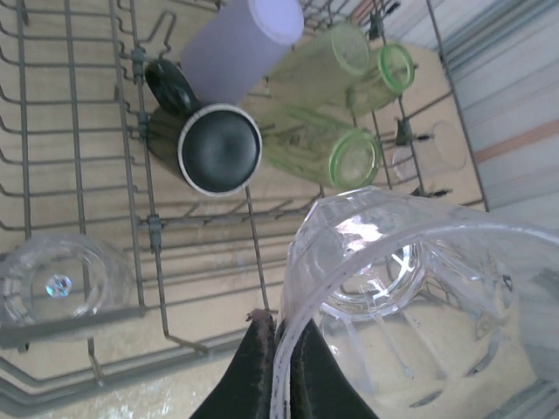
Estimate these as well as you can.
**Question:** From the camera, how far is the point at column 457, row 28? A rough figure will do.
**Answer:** ~74 cm

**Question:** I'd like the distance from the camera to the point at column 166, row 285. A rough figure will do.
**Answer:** ~36 cm

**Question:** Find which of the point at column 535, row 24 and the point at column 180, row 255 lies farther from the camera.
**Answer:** the point at column 535, row 24

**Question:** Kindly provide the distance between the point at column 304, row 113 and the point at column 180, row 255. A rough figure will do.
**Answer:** ~21 cm

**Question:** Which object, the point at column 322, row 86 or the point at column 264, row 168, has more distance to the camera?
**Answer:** the point at column 264, row 168

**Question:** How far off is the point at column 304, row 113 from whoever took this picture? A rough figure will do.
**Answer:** ~37 cm

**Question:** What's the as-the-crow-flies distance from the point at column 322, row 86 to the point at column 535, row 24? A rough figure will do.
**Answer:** ~58 cm

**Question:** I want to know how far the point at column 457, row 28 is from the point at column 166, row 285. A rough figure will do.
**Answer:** ~79 cm

